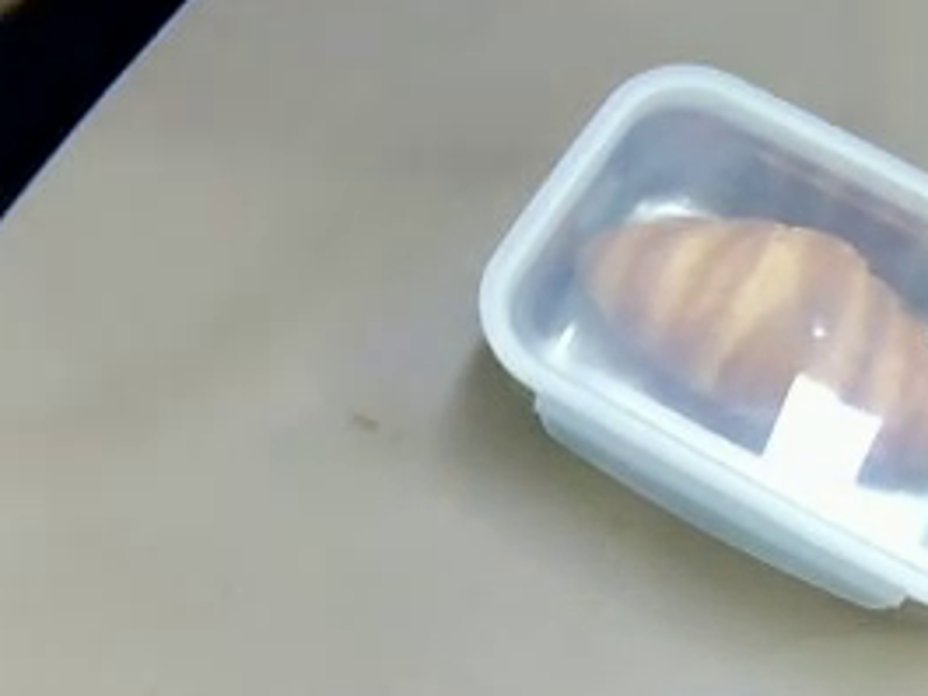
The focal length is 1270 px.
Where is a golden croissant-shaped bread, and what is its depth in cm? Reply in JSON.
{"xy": [740, 313], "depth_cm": 40.6}
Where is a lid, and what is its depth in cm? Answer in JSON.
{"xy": [803, 341], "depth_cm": 40.3}
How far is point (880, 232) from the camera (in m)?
0.417
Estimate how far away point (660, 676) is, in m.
0.400
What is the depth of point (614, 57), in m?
0.487
